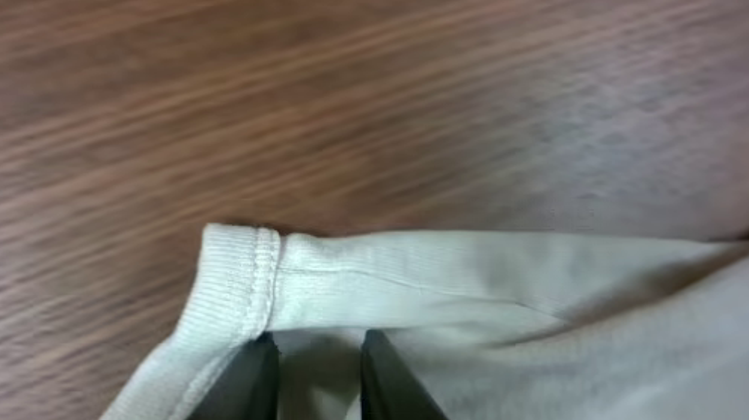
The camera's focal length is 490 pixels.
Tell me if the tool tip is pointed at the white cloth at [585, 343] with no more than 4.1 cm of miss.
No.
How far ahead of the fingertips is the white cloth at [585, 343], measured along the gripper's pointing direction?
Roughly 1.3 cm ahead of the tips.
